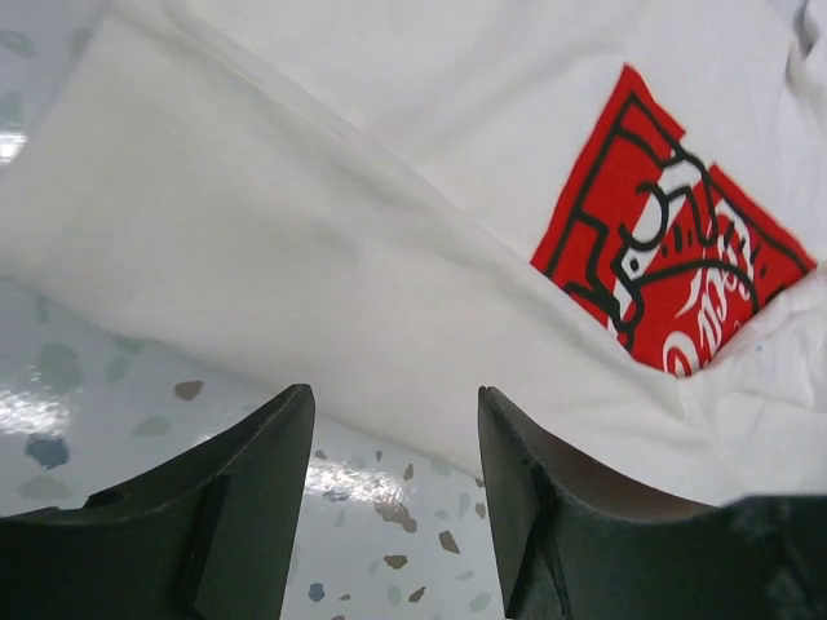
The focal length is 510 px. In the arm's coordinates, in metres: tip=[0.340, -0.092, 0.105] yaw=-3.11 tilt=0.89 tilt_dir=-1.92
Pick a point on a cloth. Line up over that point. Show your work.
Cloth: pixel (308, 193)
Going straight down, the gripper lands at: (317, 360)
Error right in the image: about -0.005 m
Error up in the image: about 0.075 m
Image right, in the arm's axes = (cos(yaw), sin(yaw)) = (cos(-3.11), sin(-3.11)) = (-1.000, -0.032)
Image up, in the arm's axes = (-sin(yaw), cos(yaw)) = (0.032, -1.000)
Move = error right * image right + error up * image up = -0.005 * (-1.000, -0.032) + 0.075 * (0.032, -1.000) = (0.007, -0.075) m
New position = tip + move = (0.340, -0.092) + (0.007, -0.075) = (0.347, -0.167) m
Length of the move = sqrt(0.007^2 + (-0.075)^2) = 0.075 m
Lined up before moving (within 0.02 m)? 0.075 >= 0.02, so no
